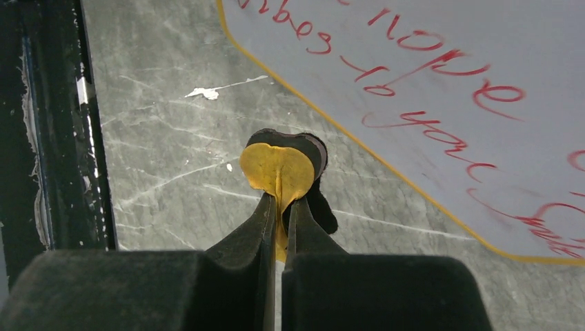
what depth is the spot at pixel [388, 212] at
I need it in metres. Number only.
0.291
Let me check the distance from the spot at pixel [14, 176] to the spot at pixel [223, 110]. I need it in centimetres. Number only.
24.2
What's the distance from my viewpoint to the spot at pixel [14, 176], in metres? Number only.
0.323
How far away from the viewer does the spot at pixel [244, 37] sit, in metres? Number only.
0.229
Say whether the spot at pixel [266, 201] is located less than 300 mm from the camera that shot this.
Yes
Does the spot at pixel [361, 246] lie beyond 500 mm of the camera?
No
